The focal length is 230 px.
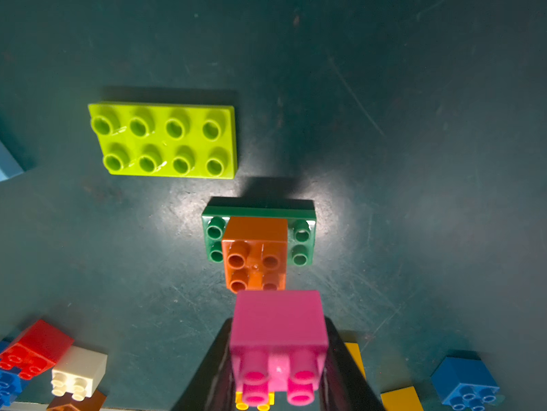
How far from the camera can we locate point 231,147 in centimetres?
10.9

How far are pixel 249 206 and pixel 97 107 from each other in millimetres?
85

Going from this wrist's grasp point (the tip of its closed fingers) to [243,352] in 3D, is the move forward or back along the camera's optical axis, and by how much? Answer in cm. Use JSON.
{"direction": "back", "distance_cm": 2.2}

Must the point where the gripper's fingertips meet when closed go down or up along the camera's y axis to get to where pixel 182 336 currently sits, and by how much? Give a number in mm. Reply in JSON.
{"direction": "down", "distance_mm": 54}

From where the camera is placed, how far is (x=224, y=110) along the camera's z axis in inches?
4.03

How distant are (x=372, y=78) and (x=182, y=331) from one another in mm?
212

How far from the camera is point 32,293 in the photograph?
177 millimetres

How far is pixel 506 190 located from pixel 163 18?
0.189m

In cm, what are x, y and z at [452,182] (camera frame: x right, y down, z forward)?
(9.7, -1.2, 12.5)

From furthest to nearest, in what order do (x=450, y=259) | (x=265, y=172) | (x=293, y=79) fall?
(x=450, y=259)
(x=265, y=172)
(x=293, y=79)

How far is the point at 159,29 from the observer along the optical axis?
0.320 ft

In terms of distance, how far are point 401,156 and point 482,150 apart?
0.132 ft

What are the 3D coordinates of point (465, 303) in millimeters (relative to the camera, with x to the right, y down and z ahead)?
(137, 65, 167)

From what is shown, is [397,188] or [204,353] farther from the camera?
[204,353]

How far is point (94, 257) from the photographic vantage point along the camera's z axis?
15.9 cm

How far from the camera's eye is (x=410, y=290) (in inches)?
6.39

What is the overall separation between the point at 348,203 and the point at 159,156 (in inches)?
4.06

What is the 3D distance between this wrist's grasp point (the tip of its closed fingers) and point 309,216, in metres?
0.058

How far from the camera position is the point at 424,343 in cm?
18.8

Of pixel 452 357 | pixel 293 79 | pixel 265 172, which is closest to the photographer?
pixel 293 79

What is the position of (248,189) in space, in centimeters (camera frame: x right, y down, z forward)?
(-1.4, -0.9, 13.1)

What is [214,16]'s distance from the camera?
0.312 ft

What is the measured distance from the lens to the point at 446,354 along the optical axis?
0.194 metres

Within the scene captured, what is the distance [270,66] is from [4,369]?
0.288 metres

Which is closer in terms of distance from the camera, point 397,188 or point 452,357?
point 397,188

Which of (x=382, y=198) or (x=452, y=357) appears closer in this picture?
(x=382, y=198)

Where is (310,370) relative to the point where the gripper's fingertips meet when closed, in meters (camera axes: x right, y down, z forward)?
(0.012, -0.001, -0.023)
